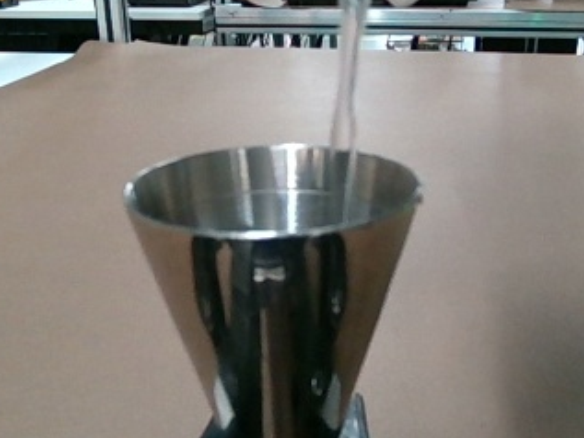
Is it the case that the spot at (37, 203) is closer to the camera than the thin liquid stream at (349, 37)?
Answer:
No.
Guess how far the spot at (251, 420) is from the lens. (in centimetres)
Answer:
12.0 cm.
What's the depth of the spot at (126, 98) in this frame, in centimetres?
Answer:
85.2 cm.
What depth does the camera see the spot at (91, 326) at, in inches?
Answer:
15.1 in.
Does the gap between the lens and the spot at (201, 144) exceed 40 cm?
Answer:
Yes.
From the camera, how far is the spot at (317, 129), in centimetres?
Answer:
71.9 cm.
